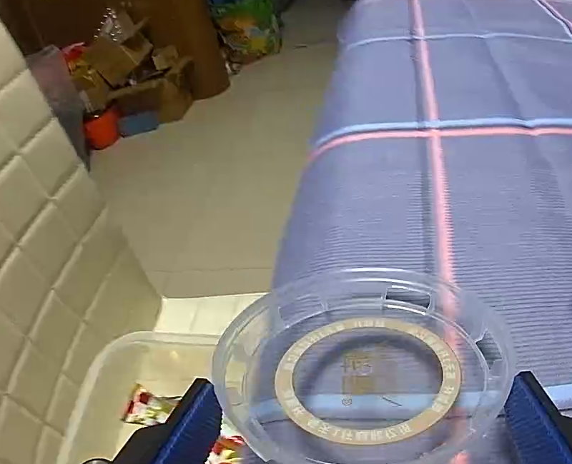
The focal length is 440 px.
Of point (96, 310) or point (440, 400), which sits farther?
point (96, 310)

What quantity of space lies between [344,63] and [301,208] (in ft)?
0.594

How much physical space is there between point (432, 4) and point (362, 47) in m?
0.151

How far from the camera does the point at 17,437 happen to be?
331mm

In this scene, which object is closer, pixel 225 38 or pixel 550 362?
pixel 550 362

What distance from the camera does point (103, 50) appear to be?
1.881 meters

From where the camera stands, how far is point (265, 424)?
0.447 ft

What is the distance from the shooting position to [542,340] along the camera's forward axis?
133 millimetres

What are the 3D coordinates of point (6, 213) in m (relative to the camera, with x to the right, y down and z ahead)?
(-0.275, -0.023, 0.366)

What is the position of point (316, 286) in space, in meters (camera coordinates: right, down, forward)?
(0.011, 0.021, 0.167)

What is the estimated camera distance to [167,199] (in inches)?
65.49

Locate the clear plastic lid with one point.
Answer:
(364, 375)

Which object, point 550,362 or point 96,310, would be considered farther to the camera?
point 96,310

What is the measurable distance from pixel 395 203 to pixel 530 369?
0.333 feet

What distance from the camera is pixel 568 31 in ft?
1.098

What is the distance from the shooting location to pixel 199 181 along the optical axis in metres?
1.690

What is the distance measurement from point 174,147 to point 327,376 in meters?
1.931

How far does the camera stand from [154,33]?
2.024 meters
